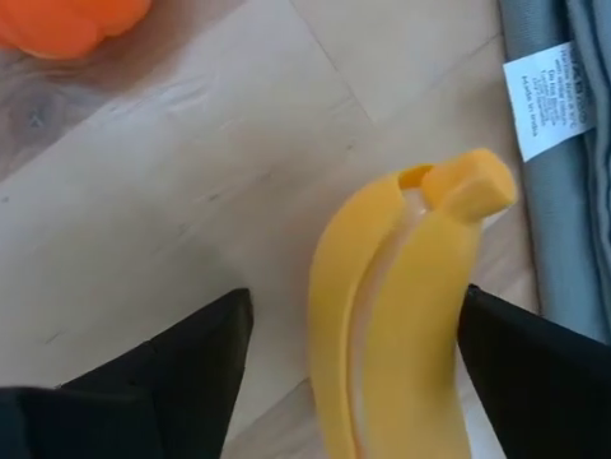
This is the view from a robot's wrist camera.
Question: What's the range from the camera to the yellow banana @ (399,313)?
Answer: Approximately 8.4 cm.

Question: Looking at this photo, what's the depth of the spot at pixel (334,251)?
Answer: The camera is 8.7 cm from the spot at pixel (334,251).

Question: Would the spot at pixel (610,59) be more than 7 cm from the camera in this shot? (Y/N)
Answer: Y

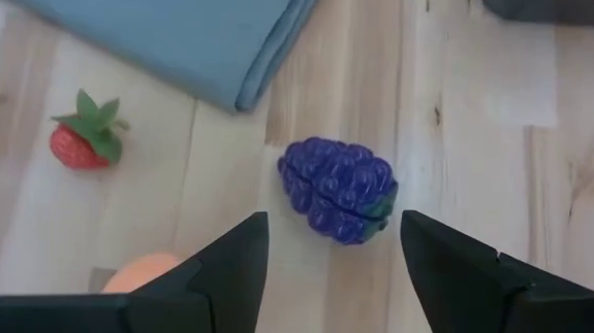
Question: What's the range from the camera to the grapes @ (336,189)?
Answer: Approximately 15.0 cm.

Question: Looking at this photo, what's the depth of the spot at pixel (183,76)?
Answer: The camera is 19.4 cm from the spot at pixel (183,76).

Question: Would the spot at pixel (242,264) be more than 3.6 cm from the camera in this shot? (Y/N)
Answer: Y

